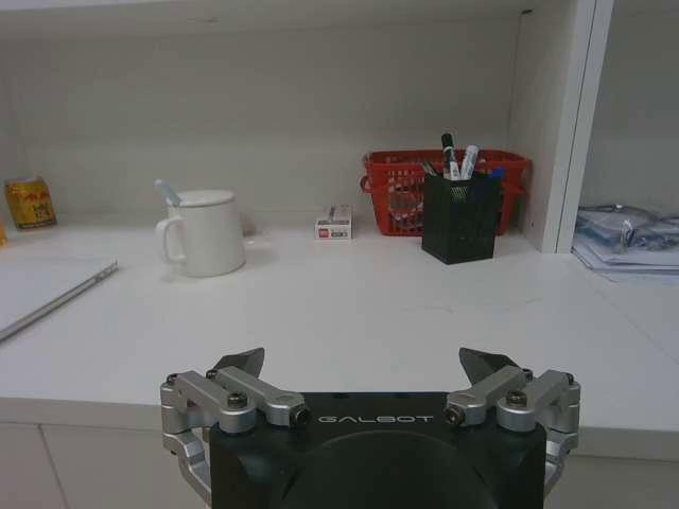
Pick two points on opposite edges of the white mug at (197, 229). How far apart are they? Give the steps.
Actual span ≈ 10.4 cm
Opposite edges: (155, 229), (242, 229)
Apparent span = 242 - 155 = 87 px
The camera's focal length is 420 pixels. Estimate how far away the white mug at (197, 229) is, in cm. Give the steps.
Depth = focal length * actual span / apparent span = 420 * 10.4 / 87 = 50.2 cm
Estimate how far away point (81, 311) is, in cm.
44.1
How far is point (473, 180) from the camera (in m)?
0.511
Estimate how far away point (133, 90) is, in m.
0.778
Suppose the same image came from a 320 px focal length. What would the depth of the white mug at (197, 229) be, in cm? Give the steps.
Depth = focal length * actual span / apparent span = 320 * 10.4 / 87 = 38.3 cm
